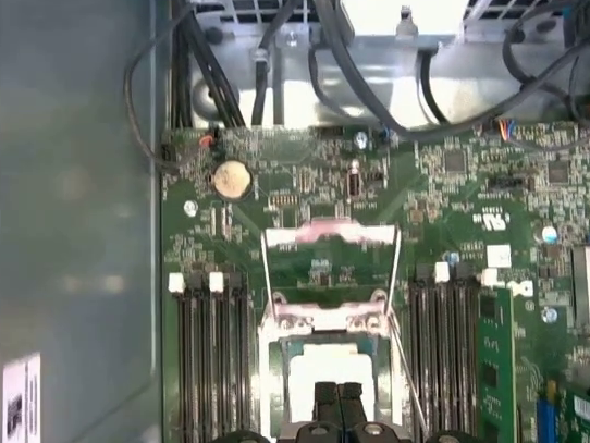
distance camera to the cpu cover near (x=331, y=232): 9 inches
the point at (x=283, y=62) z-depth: 10 inches
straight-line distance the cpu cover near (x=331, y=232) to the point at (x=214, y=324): 3 inches
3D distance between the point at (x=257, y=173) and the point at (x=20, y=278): 5 inches
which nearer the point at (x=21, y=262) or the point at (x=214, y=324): The point at (x=21, y=262)
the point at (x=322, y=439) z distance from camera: 4 inches
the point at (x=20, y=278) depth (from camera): 5 inches
